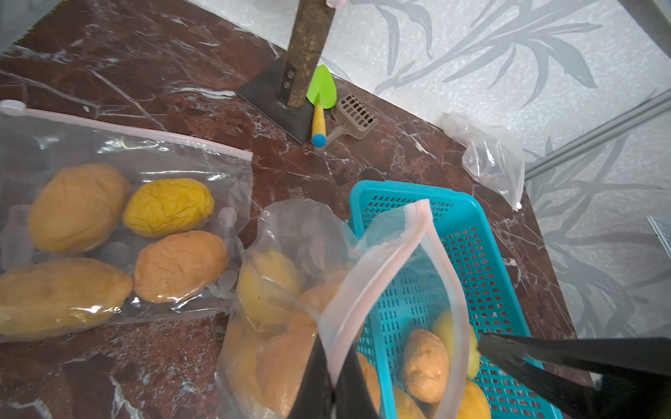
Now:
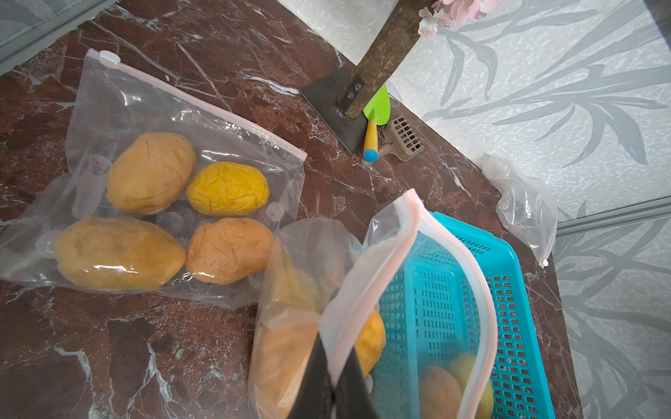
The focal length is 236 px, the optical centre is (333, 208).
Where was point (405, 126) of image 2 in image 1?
[353, 103]
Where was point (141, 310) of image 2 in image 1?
[97, 346]
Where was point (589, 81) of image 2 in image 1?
[522, 18]
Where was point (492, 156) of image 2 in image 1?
[450, 114]
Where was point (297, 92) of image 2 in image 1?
[233, 94]
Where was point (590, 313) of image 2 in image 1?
[572, 244]
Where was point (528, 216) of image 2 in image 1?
[493, 164]
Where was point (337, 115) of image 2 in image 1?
[280, 108]
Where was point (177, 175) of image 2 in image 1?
[103, 204]
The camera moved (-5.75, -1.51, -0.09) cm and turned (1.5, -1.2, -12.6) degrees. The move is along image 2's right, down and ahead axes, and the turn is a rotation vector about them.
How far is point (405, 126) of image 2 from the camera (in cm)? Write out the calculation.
In image 1: (353, 103)
Lens distortion: small, but non-square pixels can throw off triangulation
Depth ≈ 50.7 cm
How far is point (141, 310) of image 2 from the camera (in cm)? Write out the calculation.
In image 1: (97, 346)
Lens distortion: small, but non-square pixels can throw off triangulation
Depth ≈ 22.9 cm
